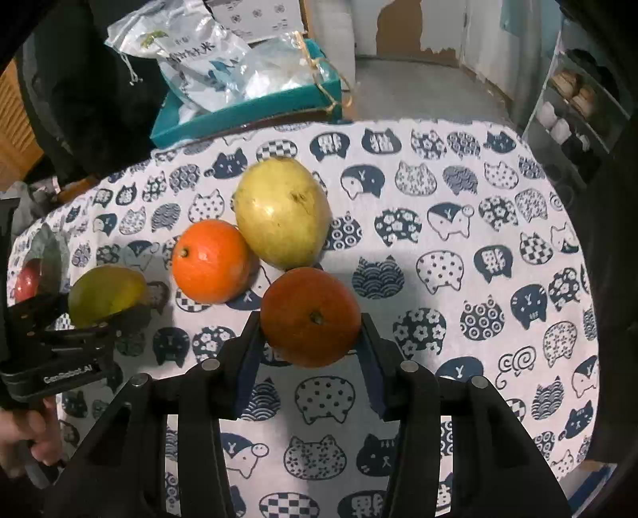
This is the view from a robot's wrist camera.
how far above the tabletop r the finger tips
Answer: 0.045 m
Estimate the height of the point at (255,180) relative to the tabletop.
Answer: 0.067 m
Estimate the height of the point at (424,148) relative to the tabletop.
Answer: 0.019 m
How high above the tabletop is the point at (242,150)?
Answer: 0.027 m
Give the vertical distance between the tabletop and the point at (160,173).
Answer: 0.028 m
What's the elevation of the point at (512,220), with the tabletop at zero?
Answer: 0.015 m
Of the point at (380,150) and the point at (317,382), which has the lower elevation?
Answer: The point at (317,382)
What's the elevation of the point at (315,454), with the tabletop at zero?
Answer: 0.000 m
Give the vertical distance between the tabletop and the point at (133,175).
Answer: 0.032 m
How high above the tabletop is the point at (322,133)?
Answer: 0.029 m
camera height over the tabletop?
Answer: 0.176 m
